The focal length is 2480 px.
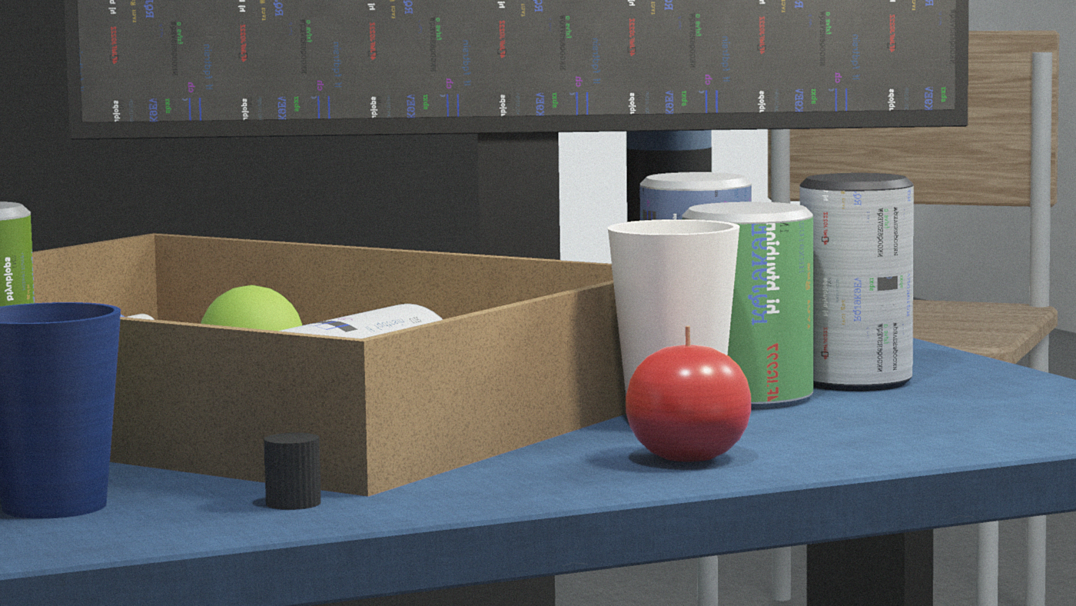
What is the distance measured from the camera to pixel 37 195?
6.635 feet

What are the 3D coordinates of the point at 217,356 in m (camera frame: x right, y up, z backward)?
(-0.158, -0.026, -1.223)

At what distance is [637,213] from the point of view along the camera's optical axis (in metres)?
1.793

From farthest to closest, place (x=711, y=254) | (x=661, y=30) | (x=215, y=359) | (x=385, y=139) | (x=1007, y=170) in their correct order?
1. (x=1007, y=170)
2. (x=385, y=139)
3. (x=661, y=30)
4. (x=711, y=254)
5. (x=215, y=359)

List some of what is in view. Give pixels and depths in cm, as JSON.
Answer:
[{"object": "cup", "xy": [56, 407], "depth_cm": 113.5}, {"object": "cap", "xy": [292, 471], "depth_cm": 115.4}]

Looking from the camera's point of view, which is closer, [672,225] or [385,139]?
[672,225]

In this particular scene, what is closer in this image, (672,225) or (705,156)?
(672,225)

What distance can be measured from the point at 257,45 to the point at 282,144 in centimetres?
43.5

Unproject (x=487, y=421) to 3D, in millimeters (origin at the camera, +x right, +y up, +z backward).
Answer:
(-26, -61, -1265)

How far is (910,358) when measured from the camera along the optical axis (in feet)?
4.763

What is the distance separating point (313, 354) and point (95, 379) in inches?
4.23

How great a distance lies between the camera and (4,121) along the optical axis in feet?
6.575

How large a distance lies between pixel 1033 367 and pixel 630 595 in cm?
70.6

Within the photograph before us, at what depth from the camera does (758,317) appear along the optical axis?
4.516 feet

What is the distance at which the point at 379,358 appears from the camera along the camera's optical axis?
118.3 cm

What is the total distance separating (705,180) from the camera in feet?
4.743

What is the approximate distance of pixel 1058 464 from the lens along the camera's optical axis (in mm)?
1250

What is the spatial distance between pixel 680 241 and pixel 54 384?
0.346m
